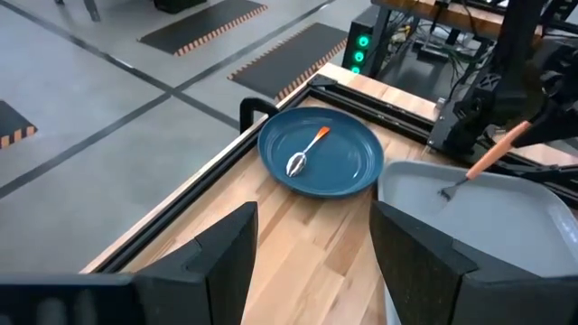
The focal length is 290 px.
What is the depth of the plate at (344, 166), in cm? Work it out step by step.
True size ≈ 24.3 cm
Edges: (259, 152), (382, 152)
Size in the image = 382 − 259 = 123 px
Distance from the camera = focal length × true size ÷ size in the image = 290 × 24.3 ÷ 123 = 57.3 cm
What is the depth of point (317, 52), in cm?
281.6
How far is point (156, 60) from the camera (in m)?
2.499
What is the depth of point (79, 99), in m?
2.072
